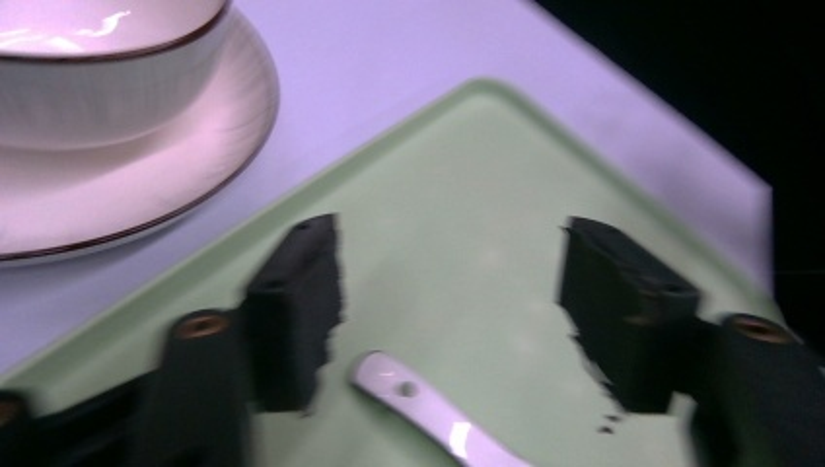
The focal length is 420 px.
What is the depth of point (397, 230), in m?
0.211
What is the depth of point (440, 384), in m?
0.174
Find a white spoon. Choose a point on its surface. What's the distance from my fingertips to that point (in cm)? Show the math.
Where the fingertips would meet: pixel (448, 261), depth ≈ 11.4 cm
White spoon: pixel (429, 413), depth ≈ 15.3 cm
Forward = object depth - fingertip depth = 15.3 - 11.4 = 3.9 cm
Right of the fingertips ≈ -0.4 cm
Down from the fingertips ≈ 5.8 cm
Total distance = sqrt(forward^2 + right^2 + down^2) = sqrt(3.9^2 + (-0.4)^2 + 5.8^2) = 7.0 cm
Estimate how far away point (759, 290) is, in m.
0.297
